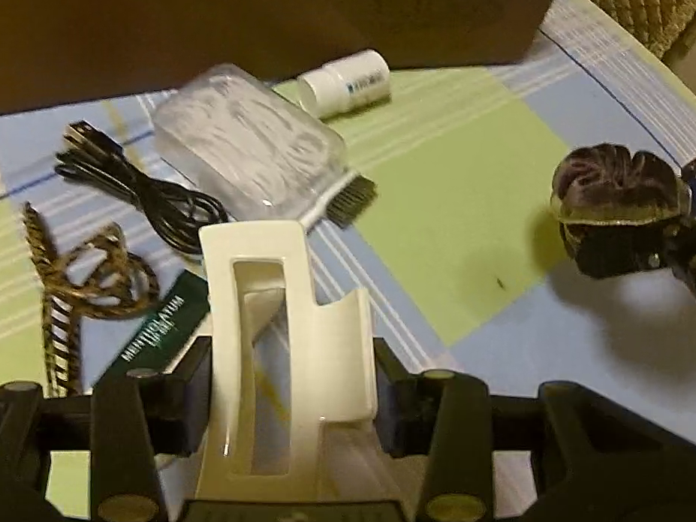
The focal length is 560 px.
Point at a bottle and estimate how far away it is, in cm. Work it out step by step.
Position in the image: (351, 82)
Opposite edges: (335, 60), (352, 109)
Apparent size = sqrt((352 - 335)^2 + (109 - 60)^2) = 52 px
Real size: about 2.8 cm
Depth = focal length * real size / apparent size = 560 * 2.8 / 52 = 30.2 cm
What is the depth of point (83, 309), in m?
0.231
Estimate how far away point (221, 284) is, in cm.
14.2
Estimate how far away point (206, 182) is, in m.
0.267
